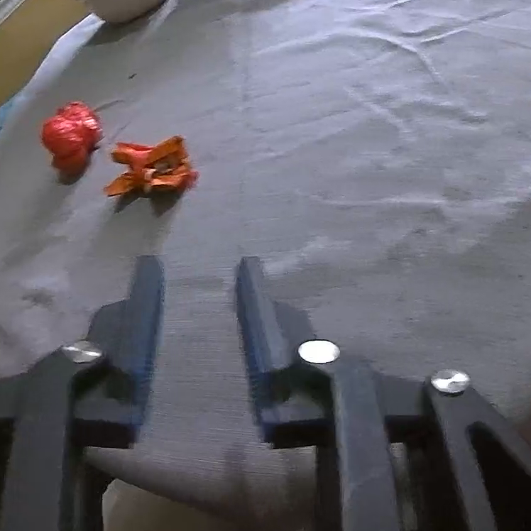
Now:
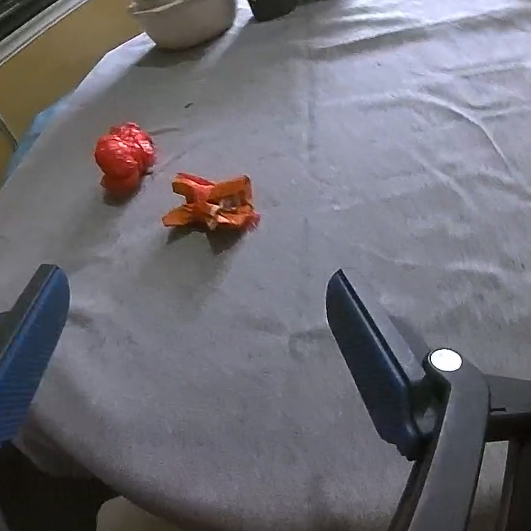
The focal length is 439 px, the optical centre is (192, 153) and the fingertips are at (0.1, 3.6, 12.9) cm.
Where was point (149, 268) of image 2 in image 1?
[100, 240]
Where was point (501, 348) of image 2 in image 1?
[447, 286]
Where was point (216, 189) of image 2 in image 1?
[151, 154]
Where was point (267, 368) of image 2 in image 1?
[207, 325]
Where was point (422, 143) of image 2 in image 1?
[356, 78]
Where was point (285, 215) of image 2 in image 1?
[221, 169]
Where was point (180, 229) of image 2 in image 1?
[125, 197]
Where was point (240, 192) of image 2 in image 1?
[174, 152]
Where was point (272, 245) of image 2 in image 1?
[210, 201]
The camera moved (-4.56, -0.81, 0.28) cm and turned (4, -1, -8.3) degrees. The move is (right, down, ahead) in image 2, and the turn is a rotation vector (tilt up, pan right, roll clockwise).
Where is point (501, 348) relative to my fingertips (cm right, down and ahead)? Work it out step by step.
In image 1: (447, 286)
Lens distortion: too large to triangulate
Estimated depth ≈ 17.0 cm
Right of the camera ≈ 16.2 cm
Down from the camera ≈ 10.2 cm
Offset = (right, down, depth) − fingertips = (16.2, 10.2, 17.0) − (0.1, 3.6, 12.9) = (16.1, 6.6, 4.1) cm
Between the fingers? no
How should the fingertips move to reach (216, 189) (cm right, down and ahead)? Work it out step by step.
In image 1: (151, 154)
Lens distortion: small
Corrected for the turn = (151, 154) rotated by (-4, 1, 8.3) degrees = (157, 179)
Shift in x = 157 − 216 = -59 px
Pixels from centre = 157 − 192 = -35 px
Depth = (focal length × move right − pixels from centre × move ahead) ÷ shift = (439 × (-4.56) − (-35) × 0.28) ÷ (-59) = (-2001.84 − (-9.8)) ÷ (-59) = -1992.04 ÷ (-59) = 33.8 cm
Right of the camera = (x − centre x) × depth ÷ focal length = (216 − 192) × 33.8 ÷ 439 = 1.8 cm
Down from the camera = (y − centre y) × depth ÷ focal length = (189 − 153) × 33.8 ÷ 439 = 2.8 cm
Offset = (right, down, depth) − fingertips = (1.8, 2.8, 33.8) − (0.1, 3.6, 12.9) = (1.7, -0.8, 20.9) cm
Between the fingers? no
